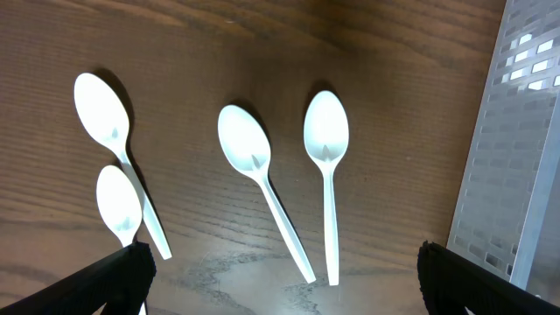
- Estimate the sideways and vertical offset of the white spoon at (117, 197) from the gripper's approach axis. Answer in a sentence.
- It's 13.8 cm left and 6.2 cm down.
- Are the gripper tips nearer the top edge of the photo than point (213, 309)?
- Yes.
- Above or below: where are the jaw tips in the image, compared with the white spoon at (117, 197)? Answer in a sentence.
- In the image, the jaw tips are below the white spoon at (117, 197).
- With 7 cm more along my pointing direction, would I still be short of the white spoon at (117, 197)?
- yes
